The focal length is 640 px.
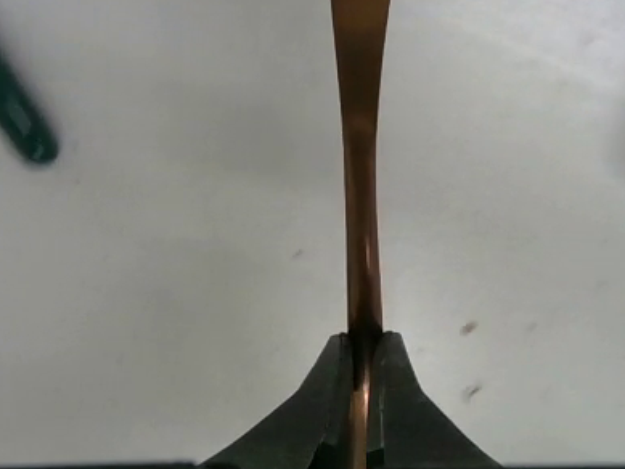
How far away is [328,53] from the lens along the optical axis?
213mm

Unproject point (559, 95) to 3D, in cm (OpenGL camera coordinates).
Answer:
(8.4, 4.8, -21.0)

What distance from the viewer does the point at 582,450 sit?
0.798 ft

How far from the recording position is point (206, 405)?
0.819 ft

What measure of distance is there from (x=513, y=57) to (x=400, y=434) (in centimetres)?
16.1

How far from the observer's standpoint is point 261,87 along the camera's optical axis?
0.715 feet

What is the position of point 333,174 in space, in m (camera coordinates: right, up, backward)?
(0.008, 0.021, -0.223)

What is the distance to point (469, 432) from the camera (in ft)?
0.804

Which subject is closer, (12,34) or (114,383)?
(12,34)

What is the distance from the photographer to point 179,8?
0.702 feet

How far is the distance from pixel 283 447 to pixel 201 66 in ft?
0.530

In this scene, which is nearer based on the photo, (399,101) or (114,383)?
(399,101)

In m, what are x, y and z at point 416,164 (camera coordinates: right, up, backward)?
(0.037, 0.024, -0.220)

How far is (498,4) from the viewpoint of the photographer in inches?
8.07

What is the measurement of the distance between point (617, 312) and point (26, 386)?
0.227 metres

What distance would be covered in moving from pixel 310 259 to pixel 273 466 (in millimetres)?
158

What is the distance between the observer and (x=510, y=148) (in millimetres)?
216

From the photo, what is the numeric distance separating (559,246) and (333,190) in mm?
85

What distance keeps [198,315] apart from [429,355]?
88 millimetres

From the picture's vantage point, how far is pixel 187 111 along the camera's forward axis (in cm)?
22.2

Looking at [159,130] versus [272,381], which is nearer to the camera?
[159,130]
